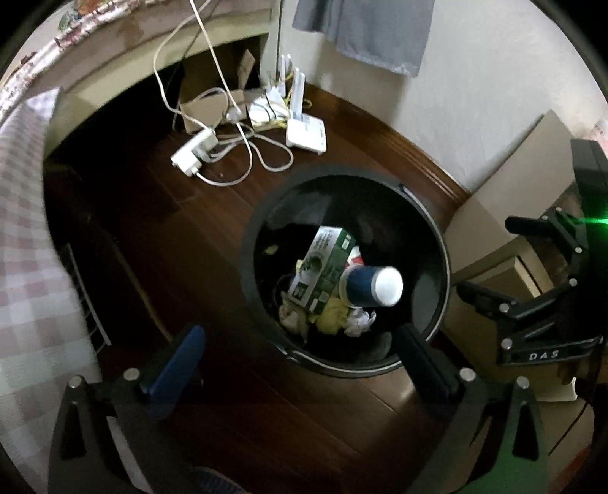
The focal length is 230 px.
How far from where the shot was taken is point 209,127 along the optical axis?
56.8cm

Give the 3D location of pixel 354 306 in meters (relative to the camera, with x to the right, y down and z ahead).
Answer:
(0.084, 0.070, 0.330)

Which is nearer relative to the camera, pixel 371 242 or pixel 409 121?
pixel 371 242

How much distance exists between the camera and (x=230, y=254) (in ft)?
1.584

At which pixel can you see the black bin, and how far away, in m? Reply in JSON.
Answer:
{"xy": [433, 228], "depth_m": 0.248}

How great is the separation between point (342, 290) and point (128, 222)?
1.781 feet

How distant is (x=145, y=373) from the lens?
0.065 meters

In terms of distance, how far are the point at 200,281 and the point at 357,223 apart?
330mm

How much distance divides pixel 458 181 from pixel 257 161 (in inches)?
22.36

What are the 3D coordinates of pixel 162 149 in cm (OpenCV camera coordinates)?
(-41.4, -33.7, 57.1)

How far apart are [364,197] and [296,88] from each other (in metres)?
0.462

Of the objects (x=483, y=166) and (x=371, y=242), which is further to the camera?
(x=483, y=166)

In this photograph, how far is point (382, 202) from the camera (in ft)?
0.965

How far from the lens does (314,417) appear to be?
385 millimetres

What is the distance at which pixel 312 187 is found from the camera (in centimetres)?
28.2

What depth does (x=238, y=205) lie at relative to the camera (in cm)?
52.4

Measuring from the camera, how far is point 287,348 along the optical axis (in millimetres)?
196

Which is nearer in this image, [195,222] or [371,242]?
[371,242]
